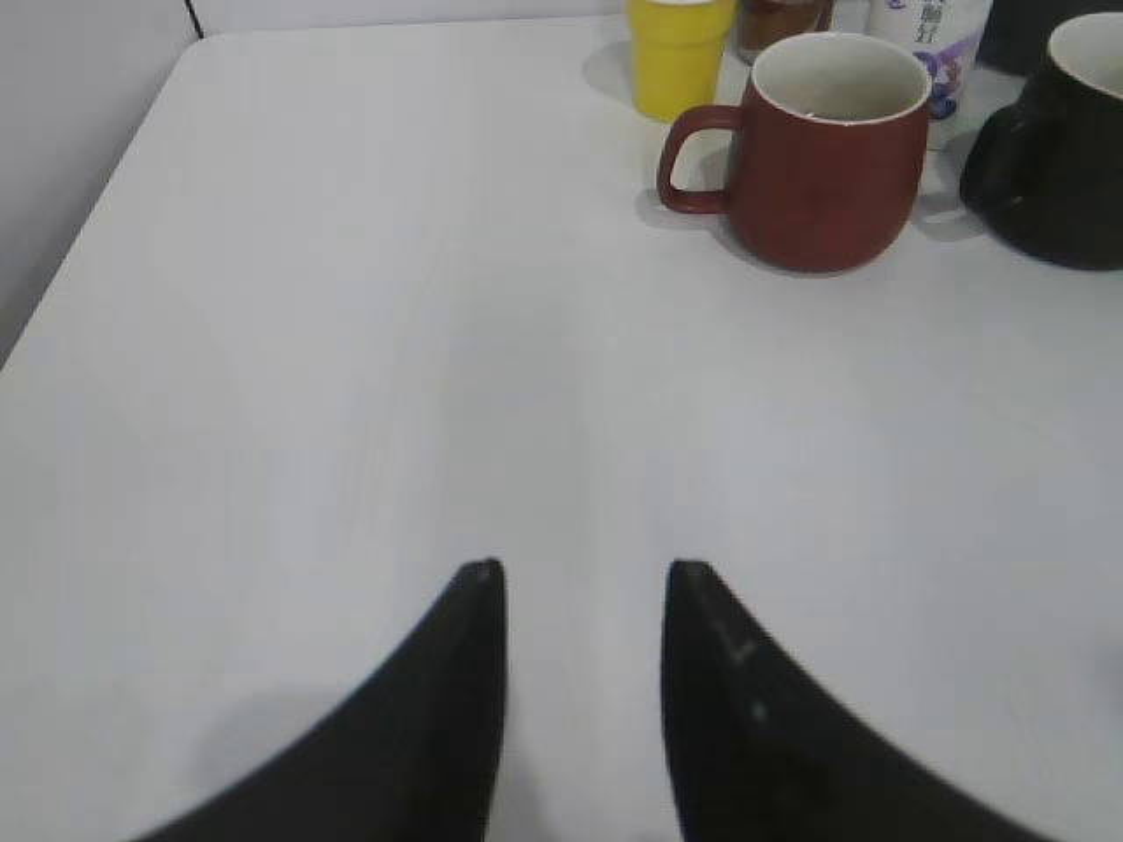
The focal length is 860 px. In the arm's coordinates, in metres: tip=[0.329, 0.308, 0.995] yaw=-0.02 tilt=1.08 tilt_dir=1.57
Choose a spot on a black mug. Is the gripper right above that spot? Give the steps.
Black mug: pixel (1069, 148)
Going straight down, the gripper lands: below the picture
Offset right in the picture ≈ 0.209 m
Offset up in the picture ≈ 0.277 m
Picture right, in the arm's axes = (cos(yaw), sin(yaw)) = (cos(-0.02), sin(-0.02)) = (1.000, -0.020)
Picture up, in the arm's axes = (-sin(yaw), cos(yaw)) = (0.020, 1.000)
Move = offset right * picture right + offset up * picture up = 0.209 * (1.000, -0.020) + 0.277 * (0.020, 1.000) = (0.215, 0.273) m
Target = tip + move = (0.329, 0.308) + (0.215, 0.273) = (0.544, 0.581) m
Distance to move = sqrt(0.215^2 + 0.273^2) = 0.347 m
Lined up (within 0.02 m)? 0.347 >= 0.02, so no
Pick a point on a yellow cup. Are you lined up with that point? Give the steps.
Yellow cup: pixel (679, 53)
Going straight down, the gripper lands: below the picture
Offset right in the picture ≈ 0.052 m
Offset up in the picture ≈ 0.398 m
Picture right, in the arm's axes = (cos(yaw), sin(yaw)) = (cos(-0.02), sin(-0.02)) = (1.000, -0.020)
Picture up, in the arm's axes = (-sin(yaw), cos(yaw)) = (0.020, 1.000)
Move = offset right * picture right + offset up * picture up = 0.052 * (1.000, -0.020) + 0.398 * (0.020, 1.000) = (0.060, 0.397) m
Target = tip + move = (0.329, 0.308) + (0.060, 0.397) = (0.389, 0.705) m
Distance to move = sqrt(0.060^2 + 0.397^2) = 0.402 m
Lined up (within 0.02 m)? 0.402 >= 0.02, so no
